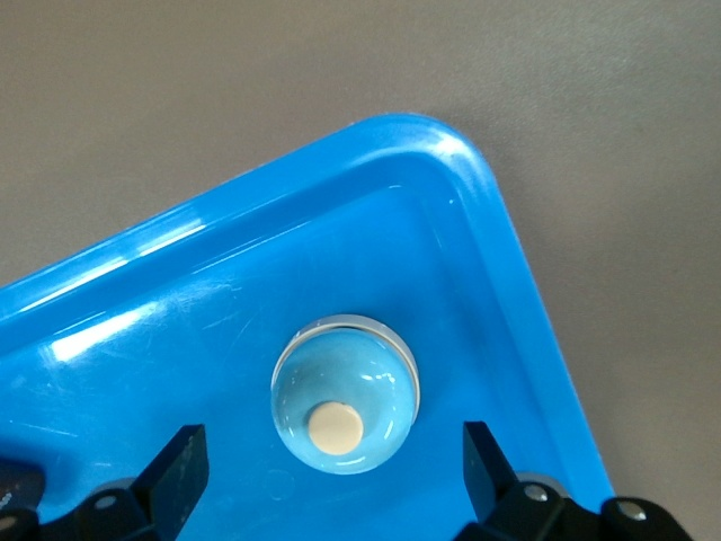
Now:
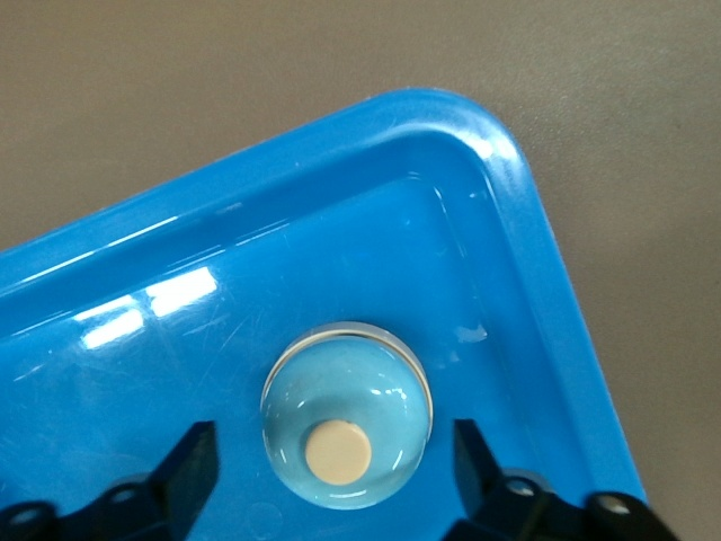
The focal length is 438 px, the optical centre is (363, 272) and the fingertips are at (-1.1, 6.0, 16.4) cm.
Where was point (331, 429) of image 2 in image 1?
[329, 409]
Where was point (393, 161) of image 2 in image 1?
[378, 175]
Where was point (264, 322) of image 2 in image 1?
[272, 316]
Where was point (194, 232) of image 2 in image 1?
[209, 242]
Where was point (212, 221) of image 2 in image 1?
[225, 231]
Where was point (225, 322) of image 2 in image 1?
[238, 317]
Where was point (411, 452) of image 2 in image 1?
[400, 424]
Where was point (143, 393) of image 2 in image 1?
[171, 379]
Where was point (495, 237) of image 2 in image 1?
[467, 240]
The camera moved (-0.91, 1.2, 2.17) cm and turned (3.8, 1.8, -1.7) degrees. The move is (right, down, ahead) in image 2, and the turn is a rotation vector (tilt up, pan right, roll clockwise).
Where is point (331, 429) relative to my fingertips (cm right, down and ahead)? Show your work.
Match in image 1: (329, 409)
Lens distortion: small
Without the rotation = (329, 409) rotated by (-3.8, -1.8, 1.7) degrees = (310, 441)
Shift in x = 310 - 331 = -21 px
Pixels from centre = 310 - 363 = -53 px
Depth = (focal length * move right - pixels from centre * move ahead) / shift = (438 * (-0.91) - (-53) * 2.17) / (-21) = (-398.58 - (-115.01)) / (-21) = -283.57 / (-21) = 13.5 cm
Right of the camera = (x - centre x) * depth / focal length = (331 - 363) * 13.5 / 438 = -1.0 cm
Down from the camera = (y - centre y) * depth / focal length = (429 - 272) * 13.5 / 438 = 4.8 cm
From the fingertips = (right, down, depth) - fingertips = (-1.0, 4.8, 13.5) - (-1.1, 6.0, 16.4) = (0.1, -1.2, -2.9) cm
Between the fingers? maybe
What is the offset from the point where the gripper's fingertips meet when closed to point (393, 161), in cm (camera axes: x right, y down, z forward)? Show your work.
Match in image 1: (378, 175)
Lens distortion: small
Without the rotation = (378, 175) rotated by (-3.8, -1.8, 1.7) degrees = (367, 205)
Shift in y = 205 - 161 = 44 px
Pixels from centre = 205 - 272 = -67 px
Depth = (focal length * move down - pixels from centre * move ahead) / shift = (438 * 1.2 - (-67) * 2.17) / 44 = (525.6 - (-145.39)) / 44 = 670.99 / 44 = 15.2 cm
Right of the camera = (x - centre x) * depth / focal length = (393 - 363) * 15.2 / 438 = 1.0 cm
Down from the camera = (y - centre y) * depth / focal length = (161 - 272) * 15.2 / 438 = -3.9 cm
From the fingertips = (right, down, depth) - fingertips = (1.0, -3.9, 15.2) - (-1.1, 6.0, 16.4) = (2.1, -9.9, -1.2) cm
Between the fingers? no
